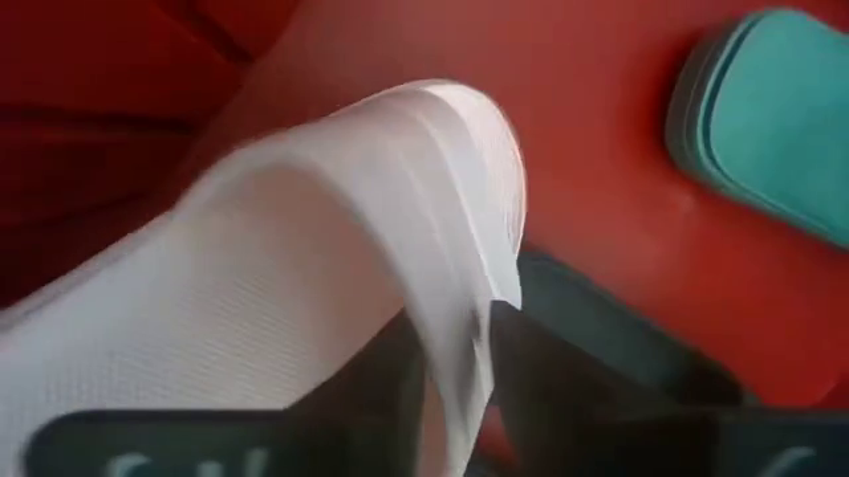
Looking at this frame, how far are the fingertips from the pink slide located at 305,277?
Approximately 6.4 cm.
